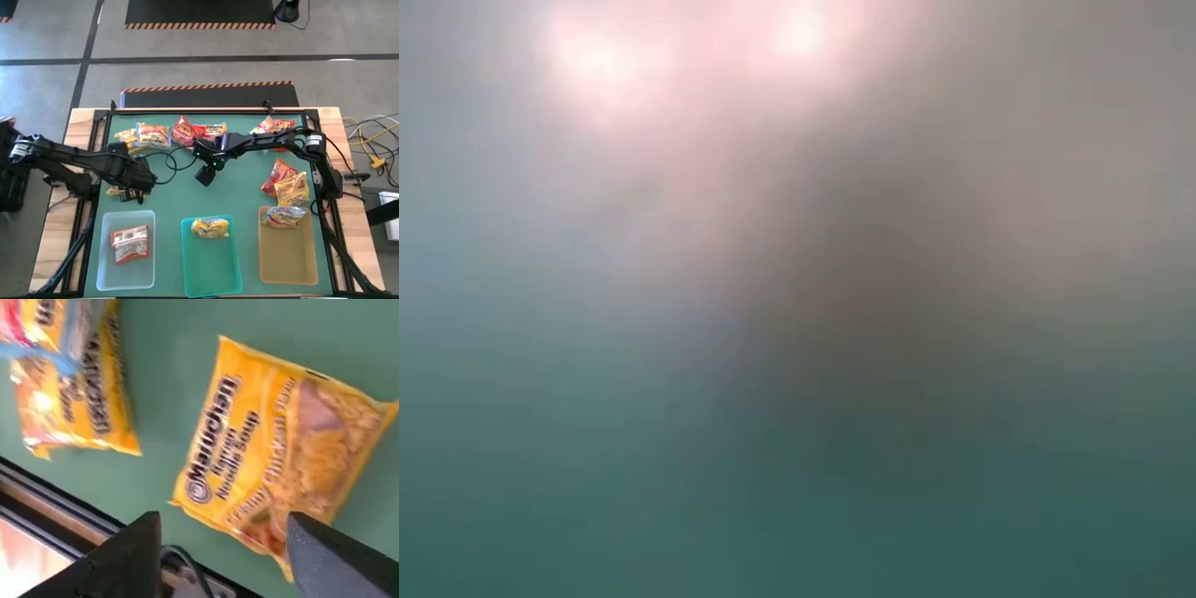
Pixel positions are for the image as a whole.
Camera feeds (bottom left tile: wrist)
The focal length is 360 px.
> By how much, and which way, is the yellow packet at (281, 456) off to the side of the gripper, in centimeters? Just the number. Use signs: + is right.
+4.8
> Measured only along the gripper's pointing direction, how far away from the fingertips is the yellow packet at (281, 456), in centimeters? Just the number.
12.4
